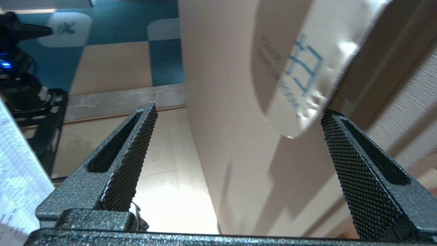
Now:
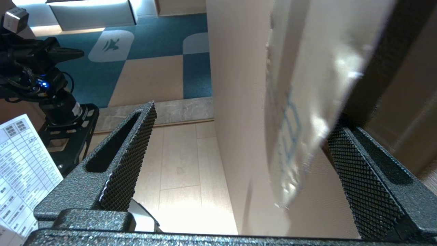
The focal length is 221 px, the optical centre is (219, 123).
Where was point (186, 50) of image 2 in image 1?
[151, 36]
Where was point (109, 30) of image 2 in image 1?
[61, 12]
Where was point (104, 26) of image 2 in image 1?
[55, 7]
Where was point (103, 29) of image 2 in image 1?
[54, 10]
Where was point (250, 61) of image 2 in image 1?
[236, 40]
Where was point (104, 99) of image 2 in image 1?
[63, 88]
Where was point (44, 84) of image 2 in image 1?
[5, 64]
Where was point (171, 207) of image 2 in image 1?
[147, 193]
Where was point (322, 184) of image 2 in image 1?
[313, 135]
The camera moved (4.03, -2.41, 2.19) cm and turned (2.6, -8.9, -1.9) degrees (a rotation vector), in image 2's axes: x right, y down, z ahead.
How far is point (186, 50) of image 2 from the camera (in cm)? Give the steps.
Match in image 1: (151, 36)
Lens distortion: small
Corrected for the turn = (151, 36) rotated by (-2.6, 8.9, 1.9) degrees = (191, 49)
Parallax in x = 191 − 186 = 5 px, too small to triangulate
Depth ≈ 215.4 cm
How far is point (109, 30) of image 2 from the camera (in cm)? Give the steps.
Match in image 1: (61, 12)
Lens distortion: small
Corrected for the turn = (61, 12) rotated by (-2.6, 8.9, 1.9) degrees = (114, 29)
Parallax in x = 114 − 109 = 5 px, too small to triangulate
Depth ≈ 269.3 cm
